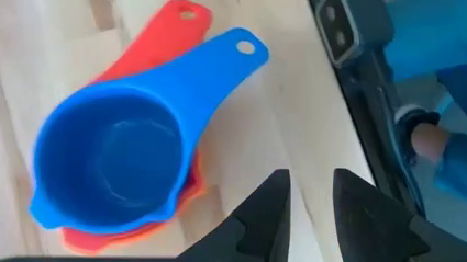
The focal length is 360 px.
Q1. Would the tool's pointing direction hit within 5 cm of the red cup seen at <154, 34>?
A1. No.

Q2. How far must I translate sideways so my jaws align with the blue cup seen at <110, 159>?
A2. Left: 11.1 cm.

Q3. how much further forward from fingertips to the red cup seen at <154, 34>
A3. 10.5 cm.

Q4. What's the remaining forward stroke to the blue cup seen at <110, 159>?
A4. 9.0 cm.

